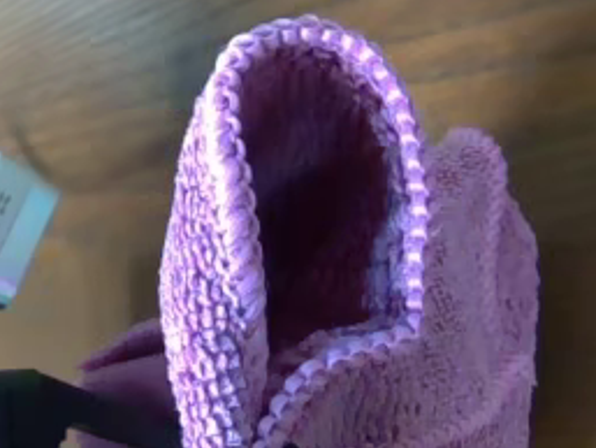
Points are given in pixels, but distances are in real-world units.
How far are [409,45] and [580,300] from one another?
88 millimetres

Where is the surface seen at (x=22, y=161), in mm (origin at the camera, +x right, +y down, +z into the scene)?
(-138, -31, 365)

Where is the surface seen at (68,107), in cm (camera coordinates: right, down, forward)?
(-10.6, -5.4, 34.0)

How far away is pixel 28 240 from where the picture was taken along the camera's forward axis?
0.694ft

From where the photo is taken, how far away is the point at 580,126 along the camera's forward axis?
0.193 metres

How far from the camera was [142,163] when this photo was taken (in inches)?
11.91

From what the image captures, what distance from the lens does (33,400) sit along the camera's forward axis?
192 mm

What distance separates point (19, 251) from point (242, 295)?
0.145 metres

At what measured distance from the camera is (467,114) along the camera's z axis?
0.213 meters

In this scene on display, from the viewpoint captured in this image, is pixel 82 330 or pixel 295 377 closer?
pixel 295 377

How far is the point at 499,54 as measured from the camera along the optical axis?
0.683ft

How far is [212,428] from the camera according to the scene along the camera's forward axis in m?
0.081

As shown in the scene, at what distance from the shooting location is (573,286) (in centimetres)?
19.1

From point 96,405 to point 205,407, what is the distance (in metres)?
0.146

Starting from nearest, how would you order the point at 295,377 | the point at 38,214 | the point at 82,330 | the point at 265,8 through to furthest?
the point at 295,377, the point at 38,214, the point at 265,8, the point at 82,330

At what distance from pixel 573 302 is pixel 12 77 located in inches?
11.75

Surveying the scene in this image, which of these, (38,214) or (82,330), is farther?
(82,330)

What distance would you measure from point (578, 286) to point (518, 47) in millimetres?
65

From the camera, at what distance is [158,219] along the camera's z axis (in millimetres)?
293

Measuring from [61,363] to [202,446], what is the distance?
26.8 cm

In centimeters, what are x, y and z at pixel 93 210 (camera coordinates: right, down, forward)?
(-8.9, -0.6, 32.2)

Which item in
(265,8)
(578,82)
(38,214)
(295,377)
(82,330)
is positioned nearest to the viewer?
(295,377)

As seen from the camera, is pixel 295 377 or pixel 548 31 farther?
pixel 548 31
